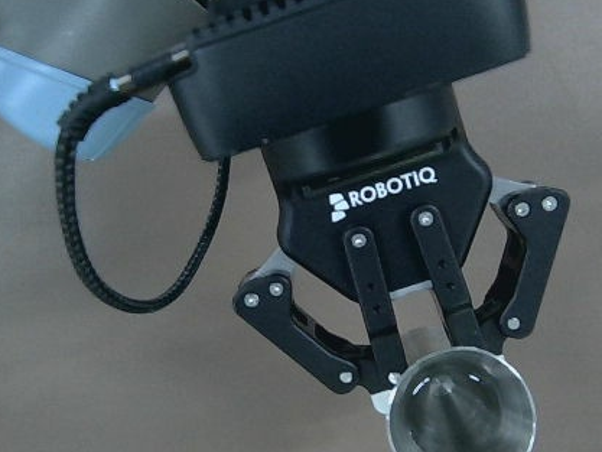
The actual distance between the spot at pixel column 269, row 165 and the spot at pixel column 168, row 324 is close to 23.7 cm.
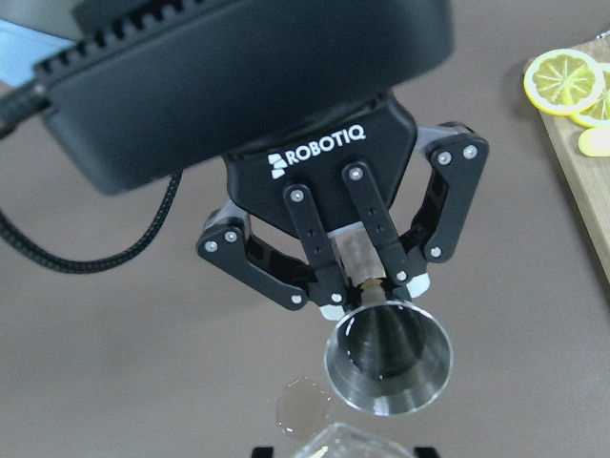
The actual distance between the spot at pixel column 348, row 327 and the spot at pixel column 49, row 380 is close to 34.1 cm.
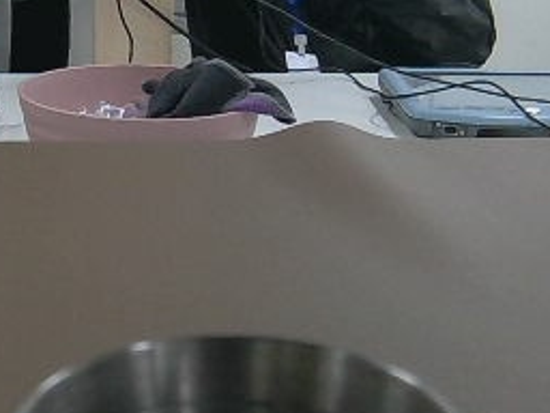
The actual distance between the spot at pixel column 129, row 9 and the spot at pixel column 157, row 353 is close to 110.9 cm.
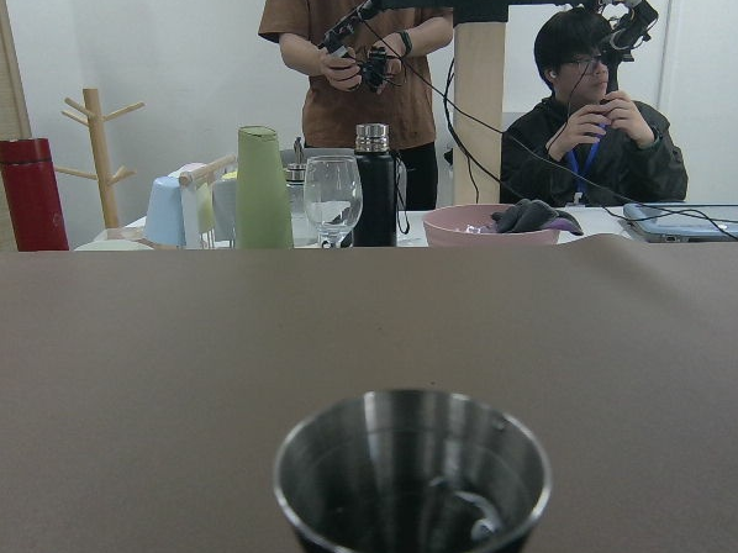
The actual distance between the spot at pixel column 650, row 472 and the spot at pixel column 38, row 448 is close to 31.2 cm.
